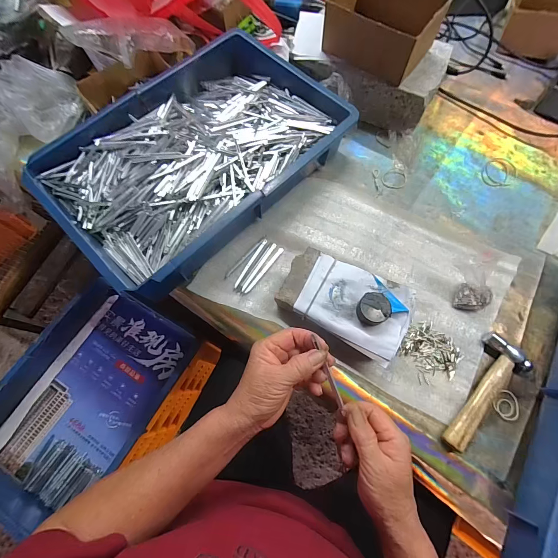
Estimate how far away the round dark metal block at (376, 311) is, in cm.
36.8
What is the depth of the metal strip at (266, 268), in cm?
44.5
